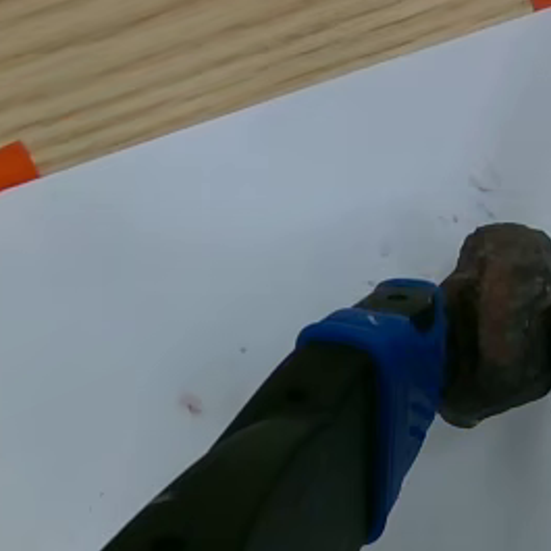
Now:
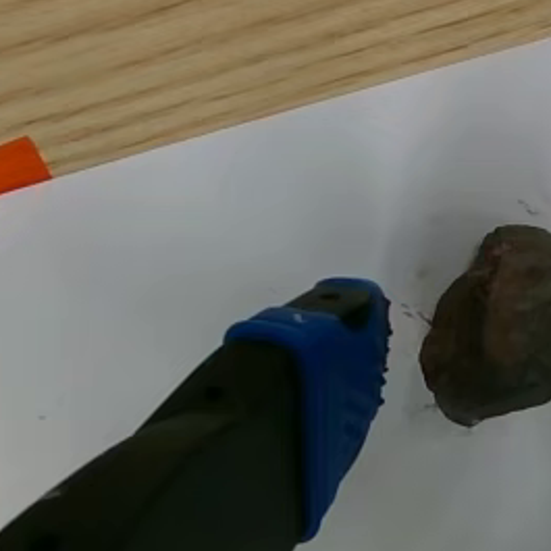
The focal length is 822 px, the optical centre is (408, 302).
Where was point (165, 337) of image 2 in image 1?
[149, 326]
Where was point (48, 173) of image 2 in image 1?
[38, 173]
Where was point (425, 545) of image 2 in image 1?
[403, 524]
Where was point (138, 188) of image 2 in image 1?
[121, 184]
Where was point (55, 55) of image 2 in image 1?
[44, 65]
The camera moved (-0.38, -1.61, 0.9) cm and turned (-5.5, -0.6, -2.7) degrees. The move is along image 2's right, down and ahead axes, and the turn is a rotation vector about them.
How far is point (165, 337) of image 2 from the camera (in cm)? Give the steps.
In image 1: (149, 326)
Lens distortion: small
Corrected for the turn = (149, 326) rotated by (5.5, 0.6, 2.7) degrees = (159, 235)
Disparity in y = 235 - 337 = -102 px
Pixels from centre = 235 - 302 = -67 px
Depth = (focal length * move down - pixels from centre * move ahead) / disparity = (822 * (-1.61) - (-67) * 0.9) / (-102) = (-1323.42 - (-60.3)) / (-102) = -1263.12 / (-102) = 12.4 cm
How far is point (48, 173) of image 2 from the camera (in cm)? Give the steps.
In image 1: (38, 173)
Lens distortion: small
Corrected for the turn = (38, 173) rotated by (5.5, 0.6, 2.7) degrees = (49, 74)
Disparity in y = 74 - 173 = -99 px
Pixels from centre = 74 - 302 = -228 px
Depth = (focal length * move down - pixels from centre * move ahead) / disparity = (822 * (-1.61) - (-228) * 0.9) / (-99) = (-1323.42 - (-205.2)) / (-99) = -1118.22 / (-99) = 11.3 cm
